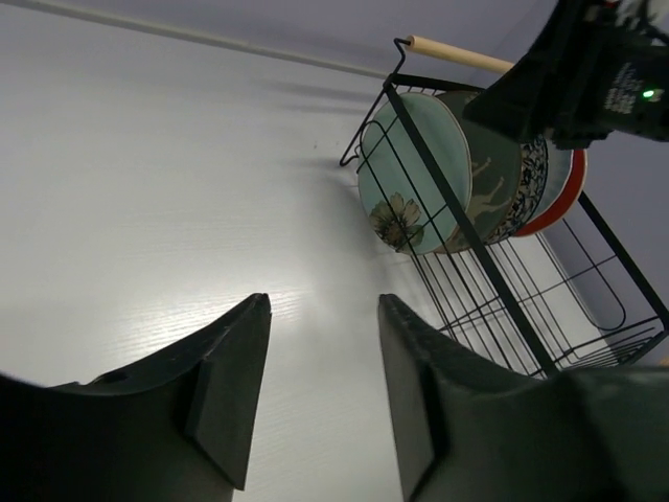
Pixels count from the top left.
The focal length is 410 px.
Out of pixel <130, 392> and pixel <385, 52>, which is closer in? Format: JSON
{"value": "pixel <130, 392>"}
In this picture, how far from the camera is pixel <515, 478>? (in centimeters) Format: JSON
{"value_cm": 4.5}
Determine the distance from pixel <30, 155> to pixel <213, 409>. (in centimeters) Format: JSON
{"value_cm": 43.1}
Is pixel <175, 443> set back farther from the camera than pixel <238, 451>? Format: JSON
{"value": false}
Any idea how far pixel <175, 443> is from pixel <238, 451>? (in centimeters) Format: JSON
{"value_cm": 4.6}
